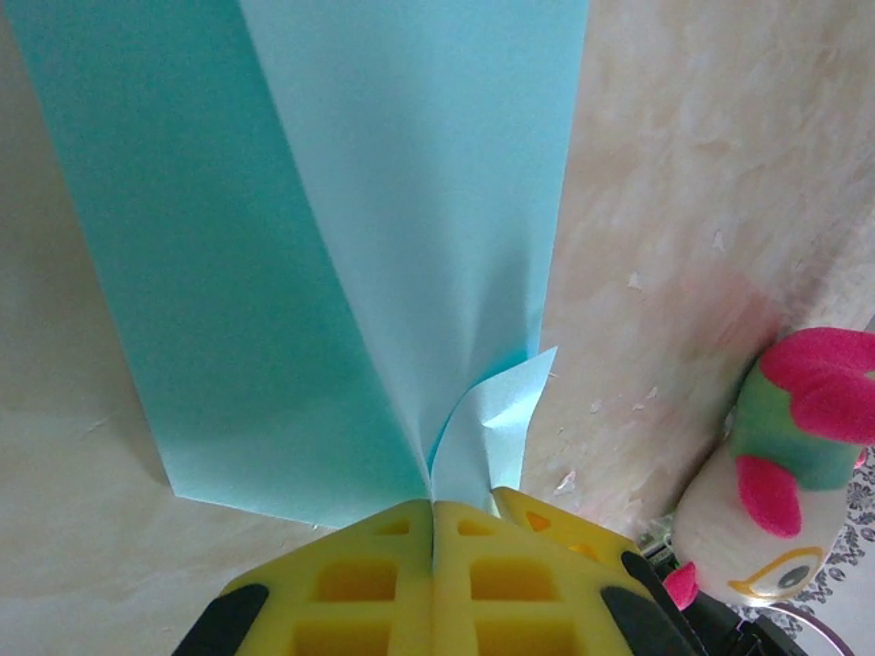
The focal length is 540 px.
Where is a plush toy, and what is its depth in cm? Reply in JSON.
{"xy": [760, 513], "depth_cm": 29.5}
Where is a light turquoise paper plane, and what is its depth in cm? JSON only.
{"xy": [315, 183], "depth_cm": 8.9}
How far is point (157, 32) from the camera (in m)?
0.067
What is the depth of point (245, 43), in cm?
7.4
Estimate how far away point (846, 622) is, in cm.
58.8
